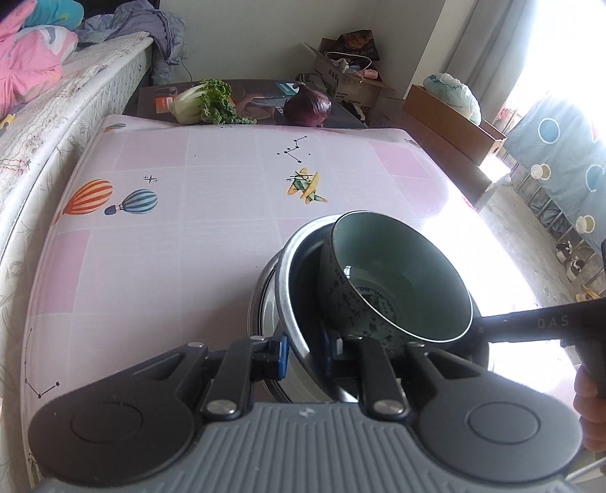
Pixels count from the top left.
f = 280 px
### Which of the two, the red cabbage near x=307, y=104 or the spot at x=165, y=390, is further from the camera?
The red cabbage near x=307, y=104

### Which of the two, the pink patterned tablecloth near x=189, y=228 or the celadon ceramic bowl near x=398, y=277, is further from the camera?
The pink patterned tablecloth

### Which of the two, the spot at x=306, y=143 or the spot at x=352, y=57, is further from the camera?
The spot at x=352, y=57

